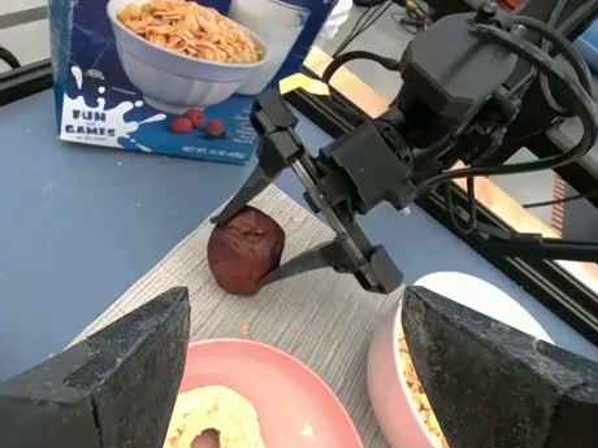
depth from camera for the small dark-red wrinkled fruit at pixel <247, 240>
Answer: around 0.33 metres
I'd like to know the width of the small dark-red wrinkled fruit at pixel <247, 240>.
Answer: around 0.06 metres
